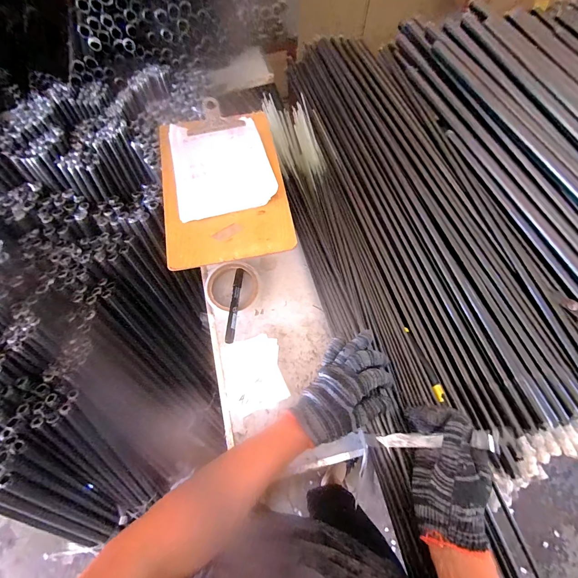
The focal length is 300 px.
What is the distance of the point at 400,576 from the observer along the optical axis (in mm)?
355

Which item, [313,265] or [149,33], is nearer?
[313,265]

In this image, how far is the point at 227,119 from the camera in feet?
1.712

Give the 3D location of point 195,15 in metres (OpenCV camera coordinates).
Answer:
(-0.204, -0.600, 0.647)

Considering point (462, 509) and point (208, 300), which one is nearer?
point (462, 509)

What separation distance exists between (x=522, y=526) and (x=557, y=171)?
1.292 meters

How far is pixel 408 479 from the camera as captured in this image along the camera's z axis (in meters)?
0.362

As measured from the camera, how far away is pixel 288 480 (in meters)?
1.130

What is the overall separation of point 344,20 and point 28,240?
1.746 metres

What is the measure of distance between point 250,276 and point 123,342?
355 mm

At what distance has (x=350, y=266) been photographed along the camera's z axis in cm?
51.3

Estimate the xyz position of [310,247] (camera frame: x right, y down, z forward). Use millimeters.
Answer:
(38, -72, 514)

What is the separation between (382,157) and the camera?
0.605m

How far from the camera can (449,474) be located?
304 mm

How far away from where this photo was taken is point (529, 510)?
1.091 metres

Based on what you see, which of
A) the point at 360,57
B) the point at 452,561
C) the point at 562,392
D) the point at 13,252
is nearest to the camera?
the point at 452,561

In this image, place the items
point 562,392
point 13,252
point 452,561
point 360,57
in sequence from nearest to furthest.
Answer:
point 452,561
point 562,392
point 13,252
point 360,57

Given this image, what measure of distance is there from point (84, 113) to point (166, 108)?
173 mm

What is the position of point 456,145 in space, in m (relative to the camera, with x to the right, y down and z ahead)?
(0.333, -0.285, 0.588)

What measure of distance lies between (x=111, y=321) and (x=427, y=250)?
63.8cm

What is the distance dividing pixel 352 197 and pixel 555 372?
16.87 inches

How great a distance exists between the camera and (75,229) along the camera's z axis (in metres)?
0.655

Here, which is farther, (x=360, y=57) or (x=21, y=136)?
(x=360, y=57)
